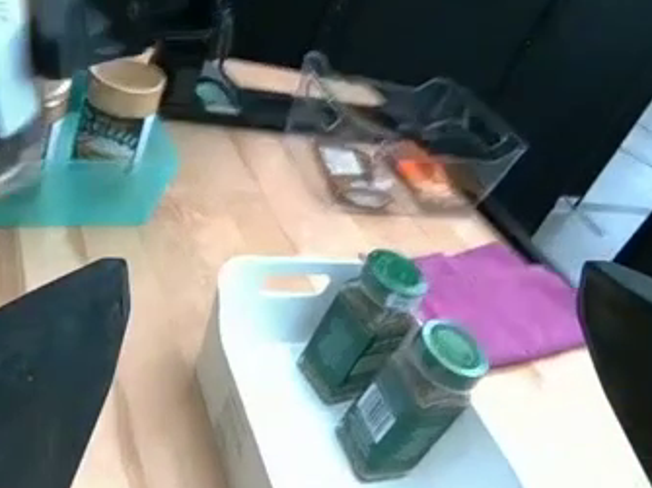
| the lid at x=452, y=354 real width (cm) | 4.0 |
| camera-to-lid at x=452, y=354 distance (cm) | 36.3 |
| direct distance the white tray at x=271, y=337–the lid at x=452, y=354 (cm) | 14.7 |
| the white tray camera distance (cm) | 46.3 |
